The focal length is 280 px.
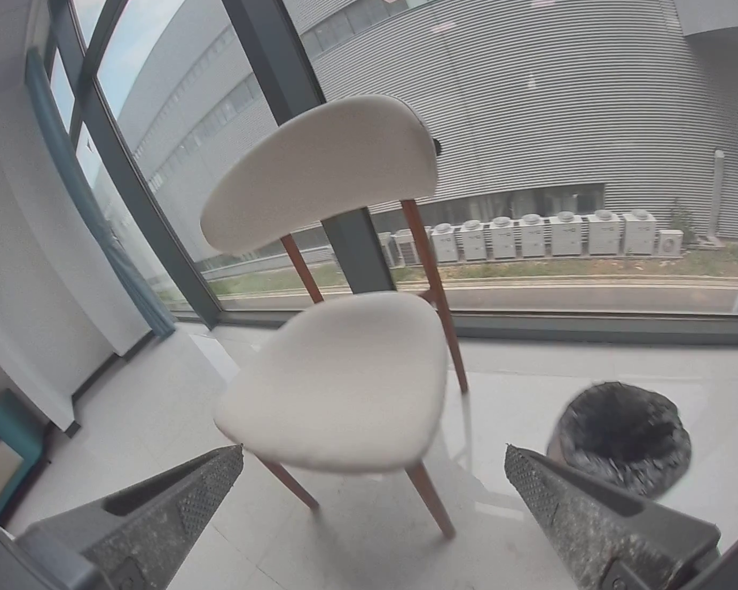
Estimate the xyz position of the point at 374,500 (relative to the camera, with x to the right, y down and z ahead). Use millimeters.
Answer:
(15, 521, 595)

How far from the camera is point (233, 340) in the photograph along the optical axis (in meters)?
1.592

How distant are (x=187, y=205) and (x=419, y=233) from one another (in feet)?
4.892

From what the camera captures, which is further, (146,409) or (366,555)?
(146,409)

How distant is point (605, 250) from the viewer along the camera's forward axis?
0.650 meters

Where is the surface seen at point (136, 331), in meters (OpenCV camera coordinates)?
(-2.176, 0.304, 2.103)

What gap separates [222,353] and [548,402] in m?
1.624

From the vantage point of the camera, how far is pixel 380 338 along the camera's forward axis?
448 millimetres

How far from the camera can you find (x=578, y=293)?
2.493ft

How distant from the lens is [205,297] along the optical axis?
5.948 feet

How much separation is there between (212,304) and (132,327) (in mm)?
1100

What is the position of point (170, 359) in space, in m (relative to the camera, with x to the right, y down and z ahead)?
(-1.453, 0.451, 1.711)

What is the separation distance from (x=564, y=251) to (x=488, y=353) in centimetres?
40.4

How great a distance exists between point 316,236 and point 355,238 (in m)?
0.263

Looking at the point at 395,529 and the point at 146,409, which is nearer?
the point at 395,529

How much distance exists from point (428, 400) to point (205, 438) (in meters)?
1.099

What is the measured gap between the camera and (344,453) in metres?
0.295

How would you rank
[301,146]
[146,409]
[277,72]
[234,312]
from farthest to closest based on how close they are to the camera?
[234,312] → [146,409] → [277,72] → [301,146]

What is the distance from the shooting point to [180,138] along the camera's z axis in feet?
3.607

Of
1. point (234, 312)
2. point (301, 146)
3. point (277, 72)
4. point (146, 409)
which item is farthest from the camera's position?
point (234, 312)

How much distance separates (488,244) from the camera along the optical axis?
2.701ft

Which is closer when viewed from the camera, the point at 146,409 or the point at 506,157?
the point at 506,157

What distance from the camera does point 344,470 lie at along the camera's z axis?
0.942 ft
